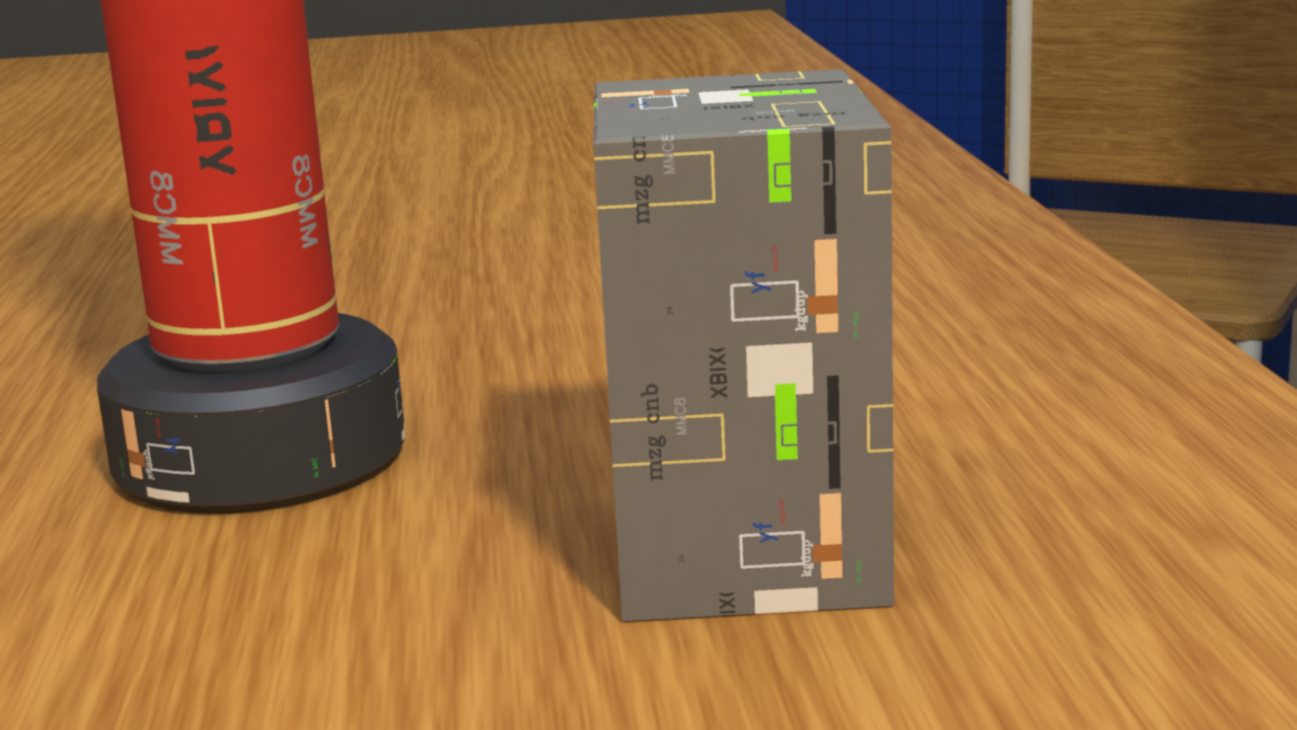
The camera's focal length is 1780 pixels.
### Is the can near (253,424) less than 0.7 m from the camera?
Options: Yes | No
Yes

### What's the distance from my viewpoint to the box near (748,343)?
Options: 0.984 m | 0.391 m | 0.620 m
0.391 m

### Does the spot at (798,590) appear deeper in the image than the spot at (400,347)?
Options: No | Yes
No

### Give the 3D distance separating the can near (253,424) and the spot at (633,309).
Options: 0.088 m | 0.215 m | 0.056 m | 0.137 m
0.137 m

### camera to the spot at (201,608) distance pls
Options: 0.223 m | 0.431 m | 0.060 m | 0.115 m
0.431 m

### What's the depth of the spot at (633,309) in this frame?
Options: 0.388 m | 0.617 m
0.388 m

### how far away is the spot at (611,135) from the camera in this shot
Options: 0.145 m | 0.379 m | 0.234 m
0.379 m

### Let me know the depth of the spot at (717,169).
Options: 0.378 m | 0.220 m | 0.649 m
0.378 m

